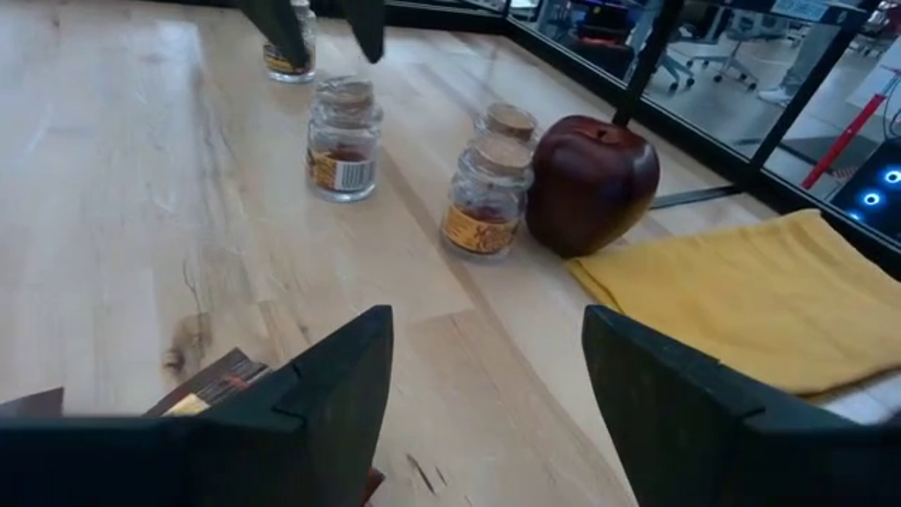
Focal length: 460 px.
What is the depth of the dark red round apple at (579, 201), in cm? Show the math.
Actual size ≈ 7.3 cm
Edge pixels: (555, 251), (617, 127)
Size in pixels = √((617 - 555)² + (251 - 127)²) = 139 px
Distance from the camera = focal length · actual size / size in pixels = 460 · 7.3 / 139 = 24.2 cm
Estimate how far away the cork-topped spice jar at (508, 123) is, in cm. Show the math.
Actual size ≈ 3.3 cm
Edge pixels: (479, 117), (537, 129)
Size in pixels = √((537 - 479)² + (129 - 117)²) = 59 px
Distance from the camera = focal length · actual size / size in pixels = 460 · 3.3 / 59 = 25.7 cm
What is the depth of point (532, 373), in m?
0.198
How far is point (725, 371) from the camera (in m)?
0.071
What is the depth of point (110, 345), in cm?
16.7
